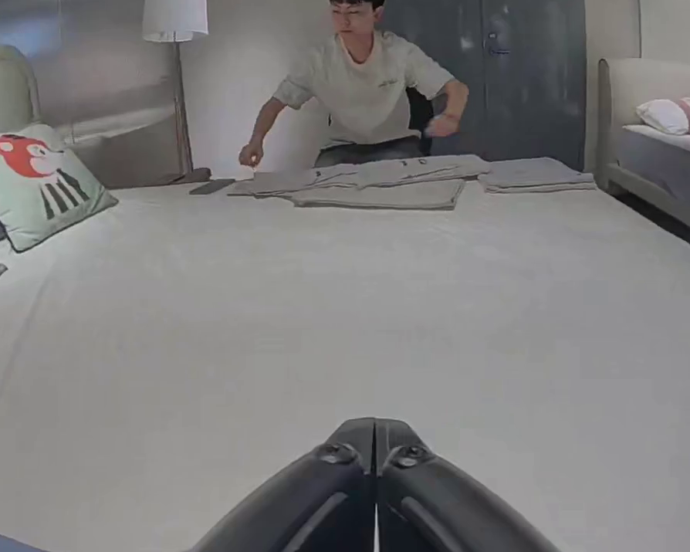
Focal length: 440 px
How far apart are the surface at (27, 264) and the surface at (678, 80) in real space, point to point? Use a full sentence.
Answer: Between the surface at (27, 264) and the surface at (678, 80), the distance is 349.3 cm.
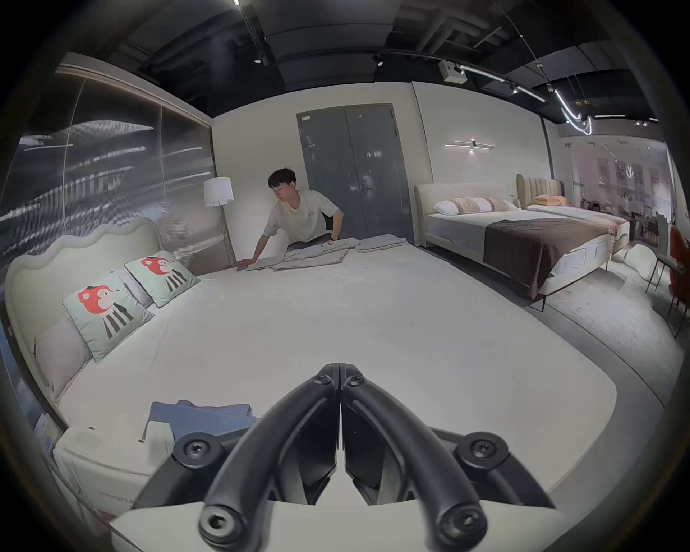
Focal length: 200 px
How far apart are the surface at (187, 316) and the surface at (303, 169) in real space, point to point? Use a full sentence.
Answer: Between the surface at (187, 316) and the surface at (303, 169), the distance is 259.1 cm.
